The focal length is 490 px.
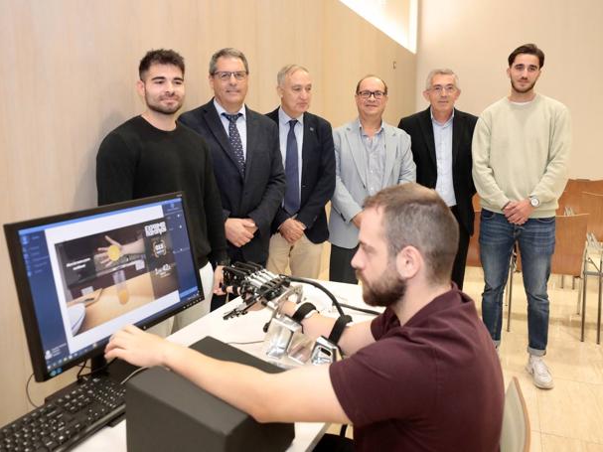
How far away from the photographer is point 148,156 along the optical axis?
1.97m

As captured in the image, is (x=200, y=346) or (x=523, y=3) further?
(x=523, y=3)

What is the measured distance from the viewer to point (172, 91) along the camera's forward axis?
202cm

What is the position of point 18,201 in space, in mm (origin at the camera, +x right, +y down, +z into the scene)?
(-1057, -93, 1830)

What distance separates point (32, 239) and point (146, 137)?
1.01 metres

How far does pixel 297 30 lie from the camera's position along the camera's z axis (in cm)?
379

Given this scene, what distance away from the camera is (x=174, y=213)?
145 centimetres

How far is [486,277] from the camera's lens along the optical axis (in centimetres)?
295

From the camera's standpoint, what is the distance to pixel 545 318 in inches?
112

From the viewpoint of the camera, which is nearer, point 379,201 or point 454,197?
point 379,201

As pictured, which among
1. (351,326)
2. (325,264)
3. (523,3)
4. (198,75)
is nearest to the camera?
(351,326)

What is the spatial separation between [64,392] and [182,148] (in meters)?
1.14

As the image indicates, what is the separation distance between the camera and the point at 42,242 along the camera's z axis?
1.08 metres

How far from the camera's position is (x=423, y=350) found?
0.90 metres

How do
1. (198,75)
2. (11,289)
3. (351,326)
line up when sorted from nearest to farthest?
1. (351,326)
2. (11,289)
3. (198,75)

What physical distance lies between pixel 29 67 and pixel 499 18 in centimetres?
678

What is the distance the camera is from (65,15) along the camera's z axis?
193 centimetres

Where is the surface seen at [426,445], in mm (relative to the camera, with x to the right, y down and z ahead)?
(244, 429, 949)

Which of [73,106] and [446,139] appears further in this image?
[446,139]

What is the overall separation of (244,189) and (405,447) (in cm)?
172

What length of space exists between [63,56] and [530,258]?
8.41 feet

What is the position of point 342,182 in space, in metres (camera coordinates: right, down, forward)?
(0.26, -0.27, 3.05)

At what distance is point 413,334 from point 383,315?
363 millimetres
